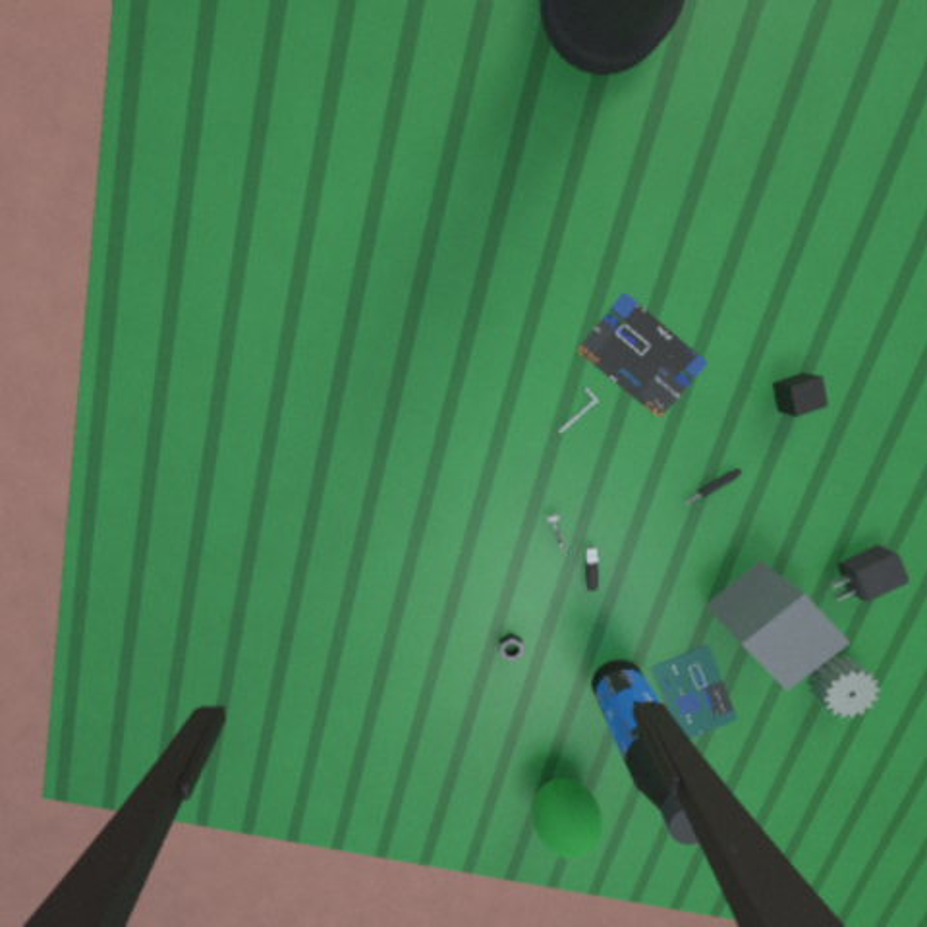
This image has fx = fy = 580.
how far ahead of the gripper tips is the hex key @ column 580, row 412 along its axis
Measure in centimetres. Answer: around 30.4 centimetres
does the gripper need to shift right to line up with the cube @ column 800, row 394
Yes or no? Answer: yes
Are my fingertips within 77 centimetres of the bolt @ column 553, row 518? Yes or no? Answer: yes
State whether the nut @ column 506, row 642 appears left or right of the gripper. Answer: right
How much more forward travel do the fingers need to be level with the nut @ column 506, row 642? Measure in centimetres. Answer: around 29.1 centimetres
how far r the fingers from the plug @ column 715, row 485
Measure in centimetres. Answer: around 37.8 centimetres
